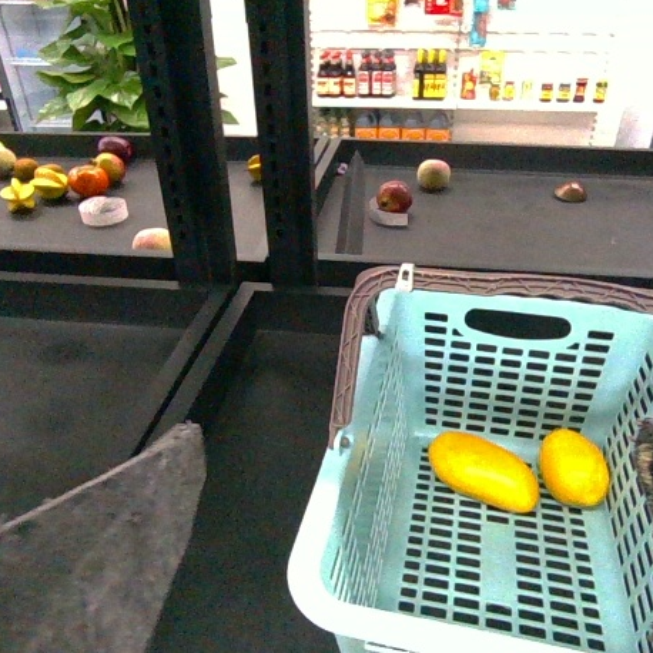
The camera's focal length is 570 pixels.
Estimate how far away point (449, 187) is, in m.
1.457
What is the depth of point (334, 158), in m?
1.491
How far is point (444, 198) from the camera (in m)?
1.386
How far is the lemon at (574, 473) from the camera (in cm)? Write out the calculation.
Physical size ≈ 7.6 cm
Edge pixels: (574, 431), (574, 505)
Size in the image = 505 - 431 = 74 px
Depth = focal length · physical size / size in the image = 570 · 7.6 / 74 = 58.5 cm
